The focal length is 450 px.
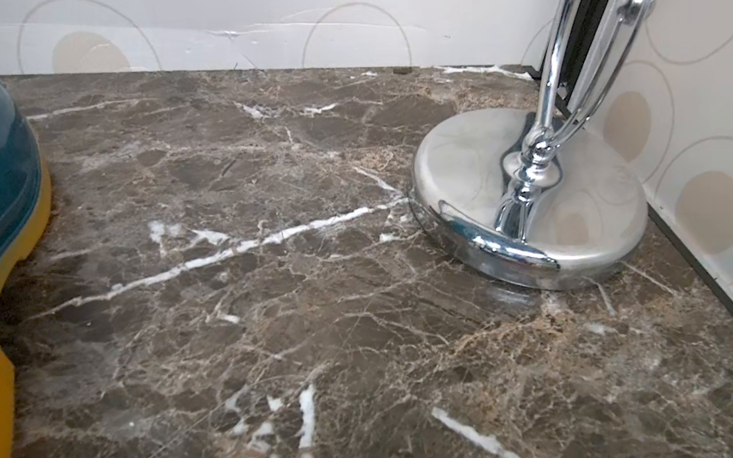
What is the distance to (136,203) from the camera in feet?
0.875

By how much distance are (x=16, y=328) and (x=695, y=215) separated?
0.439 m

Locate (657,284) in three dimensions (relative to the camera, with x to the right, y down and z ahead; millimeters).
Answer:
(166, 30, 241)

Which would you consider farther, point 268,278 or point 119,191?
point 119,191

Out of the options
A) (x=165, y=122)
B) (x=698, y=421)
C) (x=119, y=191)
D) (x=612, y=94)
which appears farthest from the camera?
(x=612, y=94)

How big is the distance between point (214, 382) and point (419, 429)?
0.293 feet

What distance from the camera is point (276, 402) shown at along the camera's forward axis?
183mm

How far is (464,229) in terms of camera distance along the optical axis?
24.0cm

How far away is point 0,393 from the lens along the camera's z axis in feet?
0.553

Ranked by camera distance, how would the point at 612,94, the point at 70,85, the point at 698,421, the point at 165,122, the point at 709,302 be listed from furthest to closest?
the point at 612,94
the point at 70,85
the point at 165,122
the point at 709,302
the point at 698,421

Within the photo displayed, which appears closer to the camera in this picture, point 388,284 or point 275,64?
point 388,284

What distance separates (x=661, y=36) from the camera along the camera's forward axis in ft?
1.210

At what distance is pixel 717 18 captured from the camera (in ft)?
1.053

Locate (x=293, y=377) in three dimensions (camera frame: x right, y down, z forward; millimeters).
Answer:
(-32, 62, 191)

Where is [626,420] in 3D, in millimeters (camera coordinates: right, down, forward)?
(116, 80, 182)

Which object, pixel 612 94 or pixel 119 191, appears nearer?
pixel 119 191

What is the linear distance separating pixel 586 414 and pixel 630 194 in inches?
5.49

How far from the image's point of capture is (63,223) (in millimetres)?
252

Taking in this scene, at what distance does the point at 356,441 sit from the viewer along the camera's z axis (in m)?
0.172

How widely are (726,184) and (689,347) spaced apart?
0.540 feet

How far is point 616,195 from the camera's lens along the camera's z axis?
0.864ft

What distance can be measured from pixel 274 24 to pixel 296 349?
30.5cm

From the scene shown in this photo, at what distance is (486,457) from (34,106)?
0.358 meters
